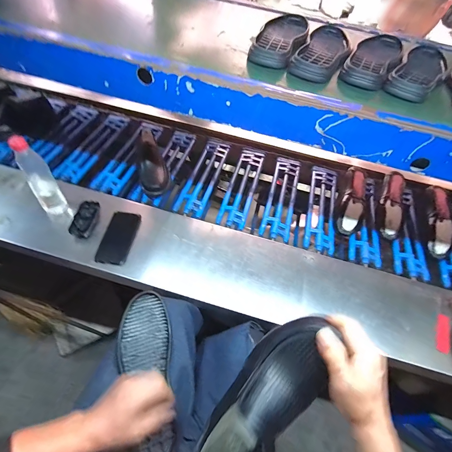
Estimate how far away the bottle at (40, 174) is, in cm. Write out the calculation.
Endpoints: (15, 134), (65, 224)
Real span ~ 26.6 cm
Span in pixels = sqrt((65 - 15)**2 + (224 - 134)**2) = 103 px
Focal length ~ 270 px
Depth = focal length * real span / span in pixels = 270 * 26.6 / 103 = 69.7 cm
